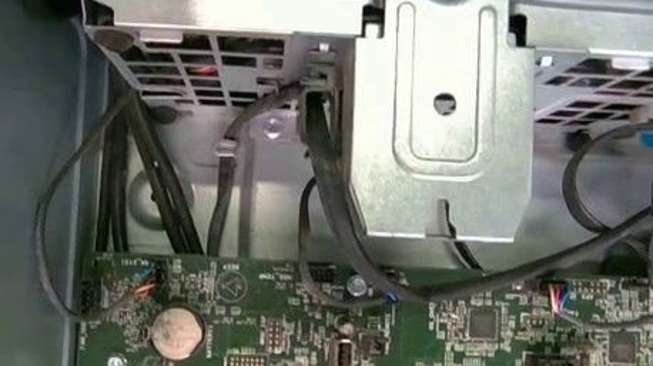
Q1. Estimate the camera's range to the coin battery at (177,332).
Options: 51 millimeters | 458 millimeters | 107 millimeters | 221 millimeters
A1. 221 millimeters

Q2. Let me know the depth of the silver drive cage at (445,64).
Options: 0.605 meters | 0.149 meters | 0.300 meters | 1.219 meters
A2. 0.149 meters

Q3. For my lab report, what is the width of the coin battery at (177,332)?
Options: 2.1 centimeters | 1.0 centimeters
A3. 2.1 centimeters

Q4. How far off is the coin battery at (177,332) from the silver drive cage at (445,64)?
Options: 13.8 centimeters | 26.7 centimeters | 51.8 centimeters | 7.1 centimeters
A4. 13.8 centimeters

